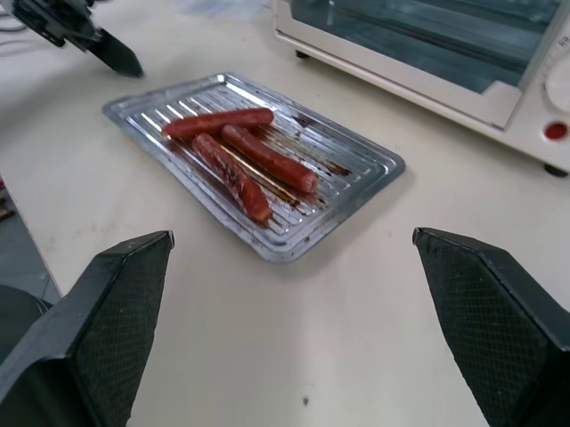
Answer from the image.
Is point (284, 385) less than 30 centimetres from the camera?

yep

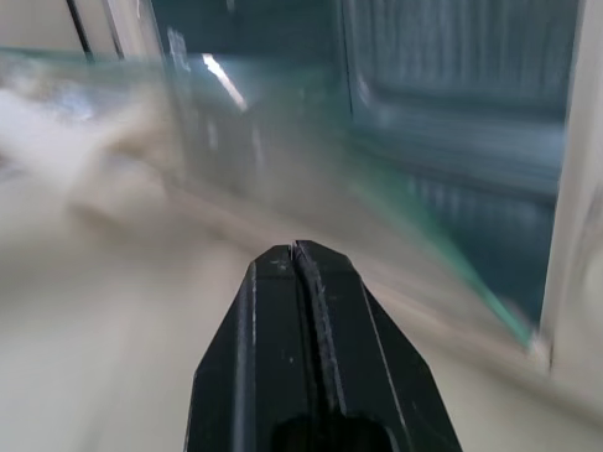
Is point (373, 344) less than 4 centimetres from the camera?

nope

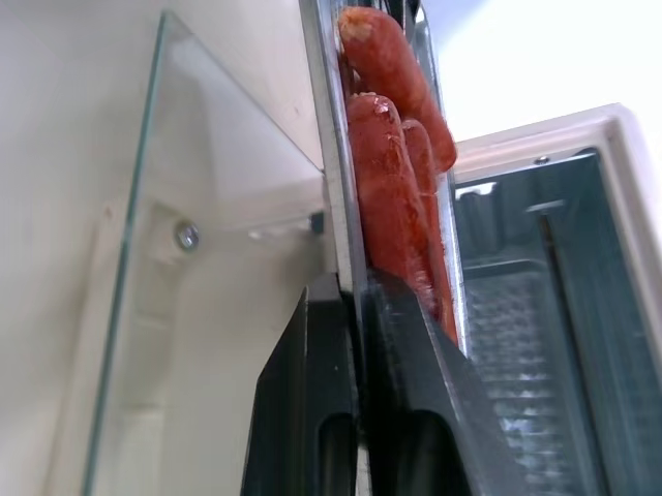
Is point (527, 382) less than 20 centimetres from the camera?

nope

